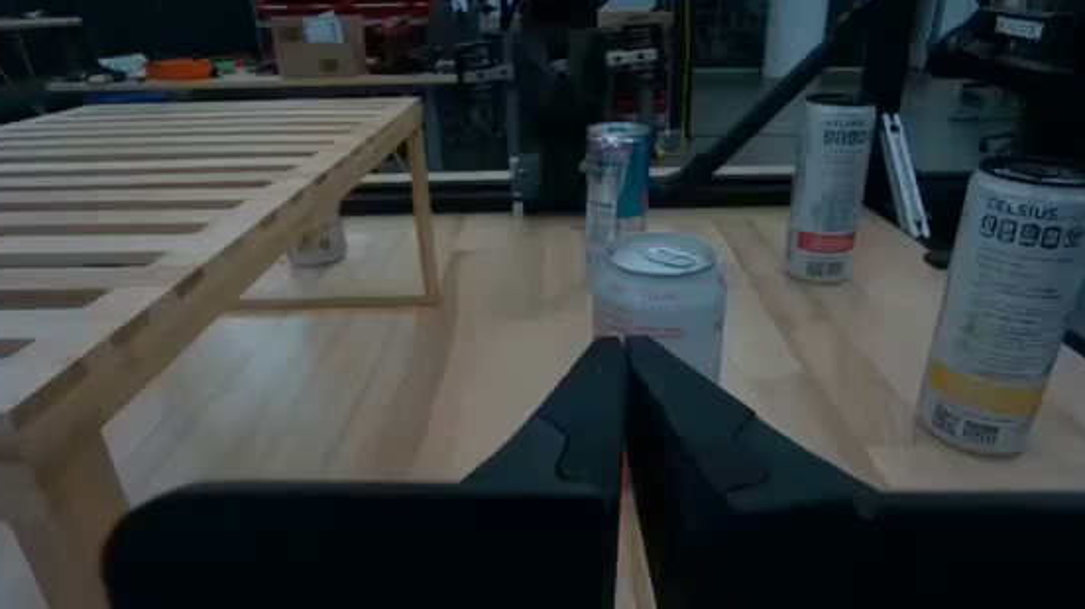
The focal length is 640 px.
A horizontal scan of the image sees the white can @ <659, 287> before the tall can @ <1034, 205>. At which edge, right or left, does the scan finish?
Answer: Right.
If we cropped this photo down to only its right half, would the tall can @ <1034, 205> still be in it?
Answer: Yes.
